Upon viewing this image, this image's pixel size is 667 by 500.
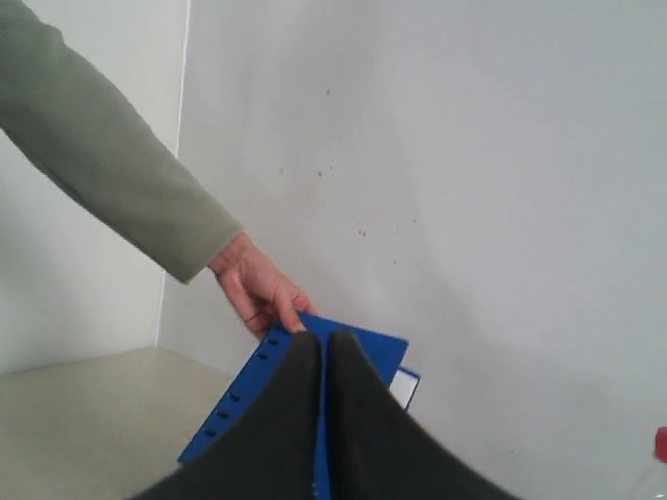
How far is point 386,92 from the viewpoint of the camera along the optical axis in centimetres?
83.6

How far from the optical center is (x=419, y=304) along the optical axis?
79.3 centimetres

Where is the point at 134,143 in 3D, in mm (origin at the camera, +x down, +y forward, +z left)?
(-79, 484, 185)

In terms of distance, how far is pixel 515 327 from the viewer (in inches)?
27.70

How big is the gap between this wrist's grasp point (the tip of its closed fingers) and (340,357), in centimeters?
2.1

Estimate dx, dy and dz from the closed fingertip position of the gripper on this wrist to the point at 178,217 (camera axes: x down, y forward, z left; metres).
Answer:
(-0.042, 0.369, 0.145)

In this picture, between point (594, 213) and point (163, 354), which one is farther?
point (163, 354)

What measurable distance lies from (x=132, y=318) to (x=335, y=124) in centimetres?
64.5

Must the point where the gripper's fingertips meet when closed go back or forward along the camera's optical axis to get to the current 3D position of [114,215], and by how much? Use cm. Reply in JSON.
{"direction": "forward", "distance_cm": 36.3}

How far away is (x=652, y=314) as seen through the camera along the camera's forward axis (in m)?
0.607

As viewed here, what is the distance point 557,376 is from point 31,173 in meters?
0.904

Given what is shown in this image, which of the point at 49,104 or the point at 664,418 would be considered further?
the point at 664,418

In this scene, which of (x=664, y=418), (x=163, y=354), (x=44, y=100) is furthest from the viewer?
(x=163, y=354)

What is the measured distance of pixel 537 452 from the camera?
68.1 cm

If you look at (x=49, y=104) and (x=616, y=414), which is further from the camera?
(x=616, y=414)

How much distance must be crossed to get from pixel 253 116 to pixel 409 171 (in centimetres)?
37.9

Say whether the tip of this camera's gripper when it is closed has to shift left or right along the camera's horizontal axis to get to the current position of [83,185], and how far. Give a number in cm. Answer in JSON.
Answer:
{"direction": "left", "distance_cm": 22.7}

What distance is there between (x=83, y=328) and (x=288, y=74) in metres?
0.661

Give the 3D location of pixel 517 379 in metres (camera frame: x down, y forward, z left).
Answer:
(0.205, 0.700, -0.250)

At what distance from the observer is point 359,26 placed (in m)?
0.870

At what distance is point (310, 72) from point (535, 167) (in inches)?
17.52

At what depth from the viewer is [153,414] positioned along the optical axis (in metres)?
0.839

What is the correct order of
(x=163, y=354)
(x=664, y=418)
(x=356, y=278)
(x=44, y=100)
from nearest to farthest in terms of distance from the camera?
(x=44, y=100) → (x=664, y=418) → (x=356, y=278) → (x=163, y=354)

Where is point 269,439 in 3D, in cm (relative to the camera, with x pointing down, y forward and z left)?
(3.0, 7.3, 0.9)

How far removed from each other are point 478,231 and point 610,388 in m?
0.252

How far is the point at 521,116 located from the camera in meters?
0.703

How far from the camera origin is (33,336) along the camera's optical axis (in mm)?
982
